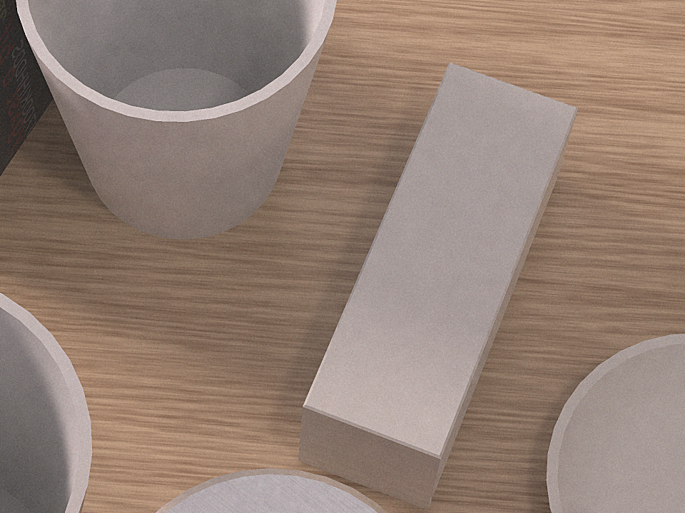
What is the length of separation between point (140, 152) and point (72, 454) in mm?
92

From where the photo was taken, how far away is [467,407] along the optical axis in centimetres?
61.3

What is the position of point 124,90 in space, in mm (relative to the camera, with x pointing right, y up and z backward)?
(-65, 49, -651)

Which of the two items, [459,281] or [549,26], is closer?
[459,281]

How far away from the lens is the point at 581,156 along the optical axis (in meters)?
0.65

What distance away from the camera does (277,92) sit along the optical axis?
551mm

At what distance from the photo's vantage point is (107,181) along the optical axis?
607 mm

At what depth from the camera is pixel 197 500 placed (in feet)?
1.45

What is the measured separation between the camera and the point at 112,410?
612 millimetres

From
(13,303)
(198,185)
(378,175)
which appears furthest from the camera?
(378,175)

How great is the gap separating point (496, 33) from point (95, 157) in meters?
0.14

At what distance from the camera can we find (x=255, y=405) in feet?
2.02

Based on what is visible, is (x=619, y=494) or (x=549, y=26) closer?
(x=619, y=494)

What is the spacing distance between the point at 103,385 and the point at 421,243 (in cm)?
10.0

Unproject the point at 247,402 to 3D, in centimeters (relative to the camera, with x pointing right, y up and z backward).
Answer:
(-2.7, -4.1, -61.5)

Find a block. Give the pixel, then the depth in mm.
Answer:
[435, 286], 586 mm

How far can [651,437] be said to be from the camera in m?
0.61

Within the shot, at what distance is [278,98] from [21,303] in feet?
0.38
